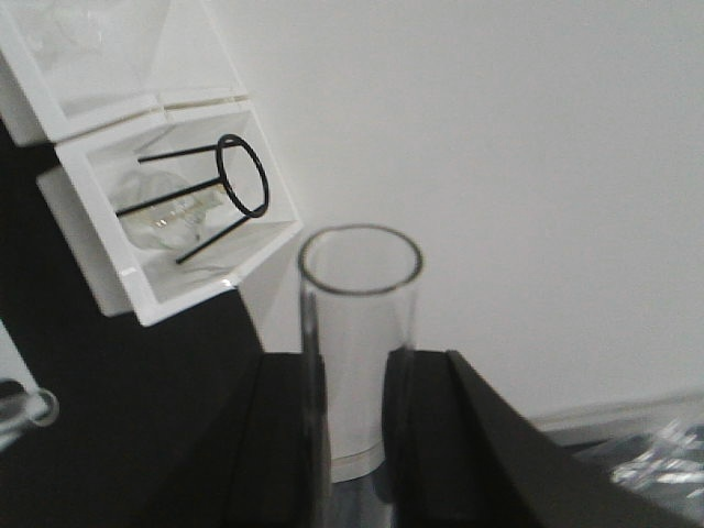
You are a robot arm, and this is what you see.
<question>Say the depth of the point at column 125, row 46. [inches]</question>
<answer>Roughly 22.2 in from the viewpoint.</answer>
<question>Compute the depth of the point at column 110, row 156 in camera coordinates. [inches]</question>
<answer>It's roughly 19.2 in from the lens.</answer>
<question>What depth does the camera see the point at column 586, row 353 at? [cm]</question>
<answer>Roughly 60.8 cm from the viewpoint.</answer>
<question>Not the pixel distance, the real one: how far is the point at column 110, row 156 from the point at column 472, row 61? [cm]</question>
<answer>35.1 cm or so.</answer>
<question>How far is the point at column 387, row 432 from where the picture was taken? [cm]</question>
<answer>Approximately 9.6 cm.</answer>
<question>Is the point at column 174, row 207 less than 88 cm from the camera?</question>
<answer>Yes.</answer>
